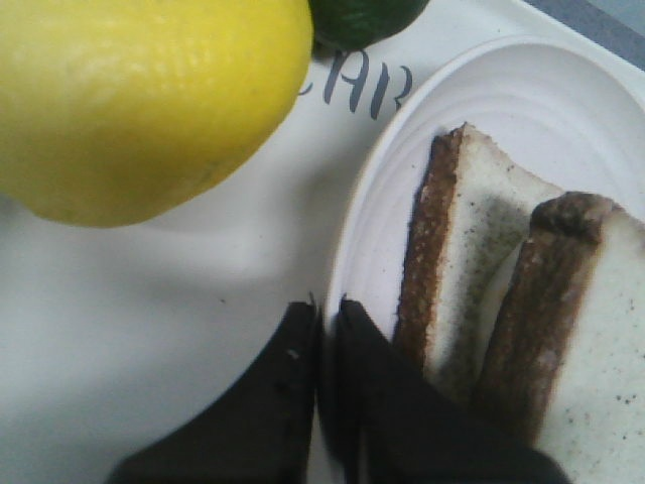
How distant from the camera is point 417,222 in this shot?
0.151 meters

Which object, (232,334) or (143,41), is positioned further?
(232,334)

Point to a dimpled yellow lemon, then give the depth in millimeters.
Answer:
(140, 101), 98 millimeters

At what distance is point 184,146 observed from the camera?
10.7cm

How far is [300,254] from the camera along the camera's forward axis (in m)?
0.168

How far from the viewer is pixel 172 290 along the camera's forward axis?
0.468ft

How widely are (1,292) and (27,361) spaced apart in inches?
0.70

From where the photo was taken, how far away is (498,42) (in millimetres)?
150

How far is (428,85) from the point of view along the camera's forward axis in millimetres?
134

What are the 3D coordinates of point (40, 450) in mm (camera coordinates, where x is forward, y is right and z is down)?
(117, -67, 55)

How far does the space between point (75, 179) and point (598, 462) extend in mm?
147

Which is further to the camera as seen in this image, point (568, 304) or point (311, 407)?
point (568, 304)

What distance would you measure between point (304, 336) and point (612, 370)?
0.288 ft

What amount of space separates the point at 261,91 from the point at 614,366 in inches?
4.55

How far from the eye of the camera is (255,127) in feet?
0.383

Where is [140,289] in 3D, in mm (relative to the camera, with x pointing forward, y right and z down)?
(138, -51, 20)

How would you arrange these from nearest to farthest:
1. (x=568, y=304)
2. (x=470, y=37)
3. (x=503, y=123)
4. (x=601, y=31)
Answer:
1. (x=568, y=304)
2. (x=503, y=123)
3. (x=470, y=37)
4. (x=601, y=31)

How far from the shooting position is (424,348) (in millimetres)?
137
